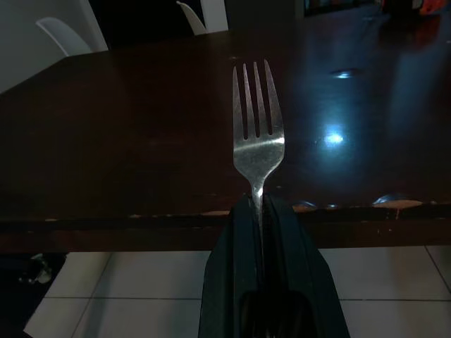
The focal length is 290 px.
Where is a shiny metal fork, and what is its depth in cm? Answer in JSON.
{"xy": [257, 155], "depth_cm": 12.3}
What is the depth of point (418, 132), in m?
0.274
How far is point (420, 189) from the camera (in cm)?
21.3
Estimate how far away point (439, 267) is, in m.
0.868
